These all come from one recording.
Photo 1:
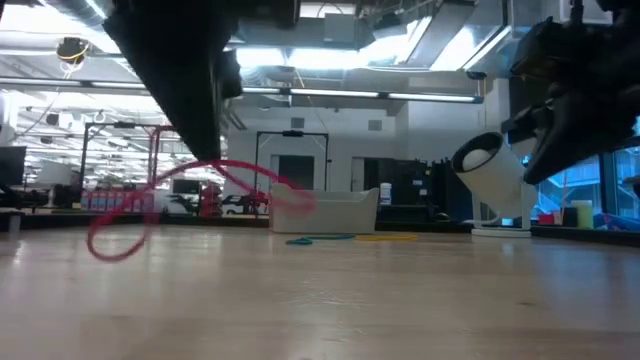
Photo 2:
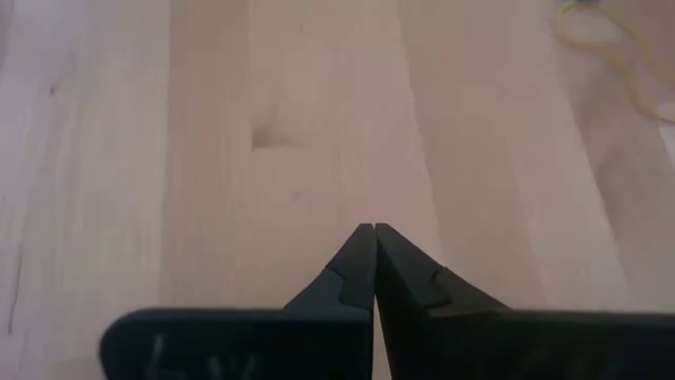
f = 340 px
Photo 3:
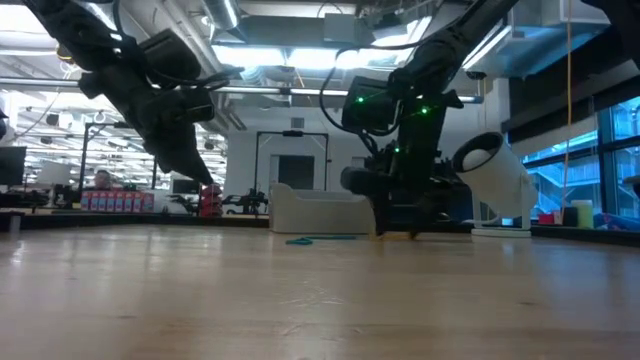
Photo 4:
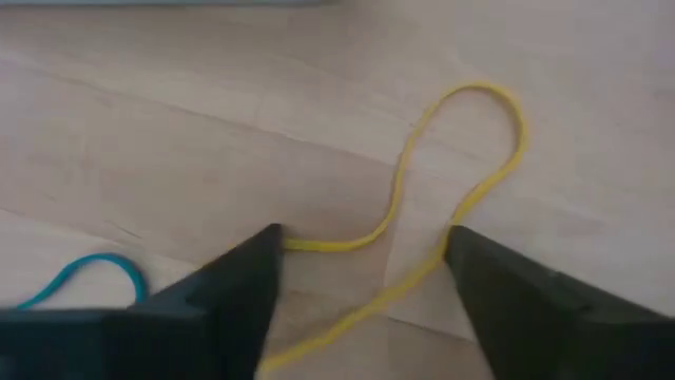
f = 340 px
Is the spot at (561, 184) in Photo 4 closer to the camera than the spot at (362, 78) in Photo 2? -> Yes
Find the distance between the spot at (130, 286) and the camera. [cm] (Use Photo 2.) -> 15.9 cm
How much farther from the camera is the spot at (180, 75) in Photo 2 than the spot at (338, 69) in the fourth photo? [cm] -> 10.8 cm
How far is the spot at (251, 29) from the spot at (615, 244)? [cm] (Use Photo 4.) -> 10.6 cm
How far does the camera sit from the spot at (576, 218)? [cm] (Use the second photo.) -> 17.8 cm
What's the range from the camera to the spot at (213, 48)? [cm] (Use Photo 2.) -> 19.9 cm
